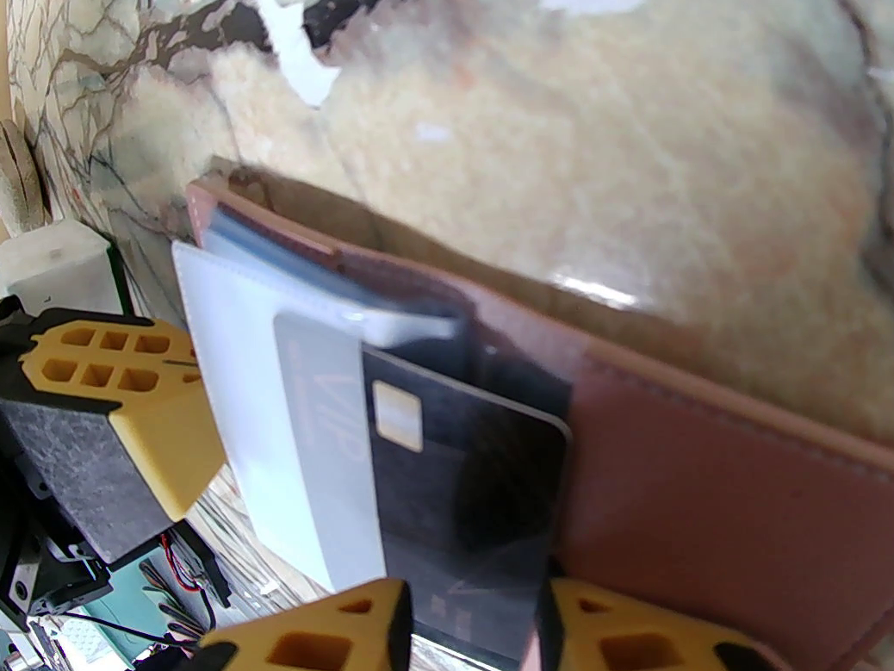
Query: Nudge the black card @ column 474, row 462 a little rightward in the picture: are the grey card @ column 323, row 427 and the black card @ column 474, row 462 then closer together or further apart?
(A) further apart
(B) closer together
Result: (A) further apart
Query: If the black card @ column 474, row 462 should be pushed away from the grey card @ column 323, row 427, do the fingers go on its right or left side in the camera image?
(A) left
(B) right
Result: (A) left
